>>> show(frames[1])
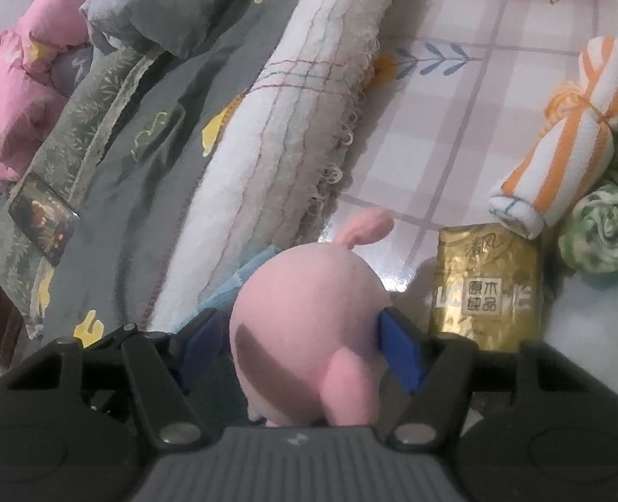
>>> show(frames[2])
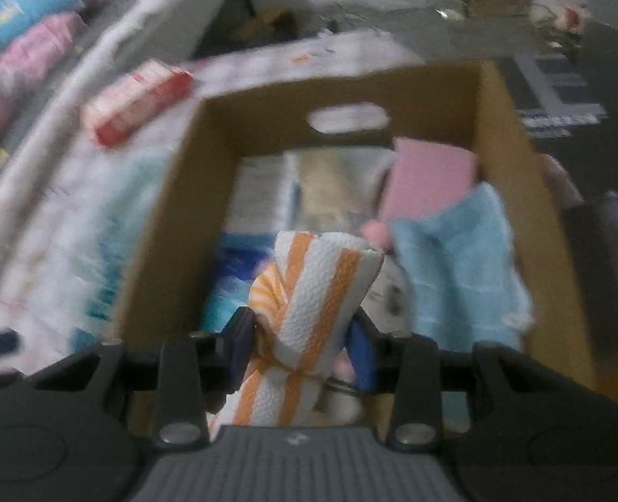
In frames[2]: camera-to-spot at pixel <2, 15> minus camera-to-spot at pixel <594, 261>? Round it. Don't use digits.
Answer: fifty-six centimetres
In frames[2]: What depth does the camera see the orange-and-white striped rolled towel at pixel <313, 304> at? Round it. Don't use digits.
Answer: thirteen centimetres
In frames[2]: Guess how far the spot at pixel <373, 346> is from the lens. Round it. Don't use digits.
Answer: ten centimetres
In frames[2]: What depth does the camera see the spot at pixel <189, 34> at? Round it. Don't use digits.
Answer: one hundred sixteen centimetres
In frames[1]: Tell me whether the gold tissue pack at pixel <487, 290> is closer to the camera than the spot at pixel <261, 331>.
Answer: no
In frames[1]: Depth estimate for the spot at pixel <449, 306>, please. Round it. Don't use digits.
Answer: eighteen centimetres
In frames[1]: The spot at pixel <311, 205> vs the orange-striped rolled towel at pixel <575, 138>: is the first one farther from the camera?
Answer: yes
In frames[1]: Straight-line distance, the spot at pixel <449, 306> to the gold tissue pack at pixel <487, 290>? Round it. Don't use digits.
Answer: two centimetres
